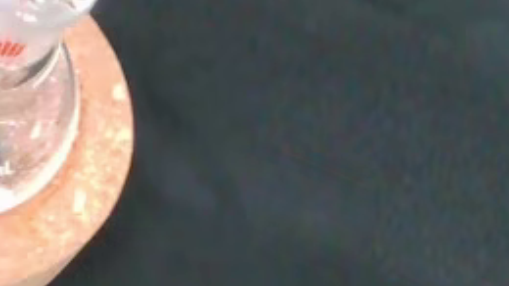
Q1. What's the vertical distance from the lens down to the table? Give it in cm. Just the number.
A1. 25.3

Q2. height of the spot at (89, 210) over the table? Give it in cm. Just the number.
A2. 2.9

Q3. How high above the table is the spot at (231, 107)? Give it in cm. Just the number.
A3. 0.0

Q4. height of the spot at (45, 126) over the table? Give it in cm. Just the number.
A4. 4.2

